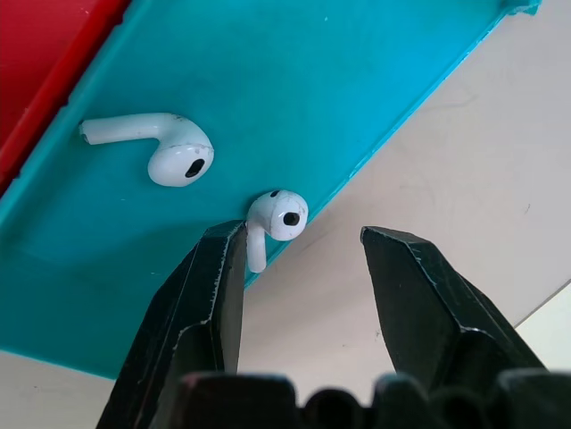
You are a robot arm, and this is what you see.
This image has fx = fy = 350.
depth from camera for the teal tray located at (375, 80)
99 mm.
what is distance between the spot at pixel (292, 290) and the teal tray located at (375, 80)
73 mm.
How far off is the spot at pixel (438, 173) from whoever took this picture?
121 mm.
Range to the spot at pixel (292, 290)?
125 mm.
